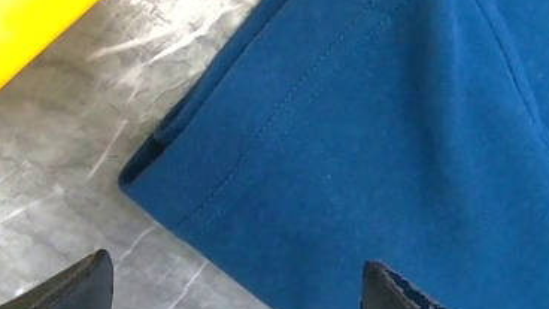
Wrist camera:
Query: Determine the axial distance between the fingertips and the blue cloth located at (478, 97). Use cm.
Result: 7.2
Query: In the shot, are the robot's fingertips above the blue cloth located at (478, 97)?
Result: no
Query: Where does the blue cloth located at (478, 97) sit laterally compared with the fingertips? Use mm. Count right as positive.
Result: 79
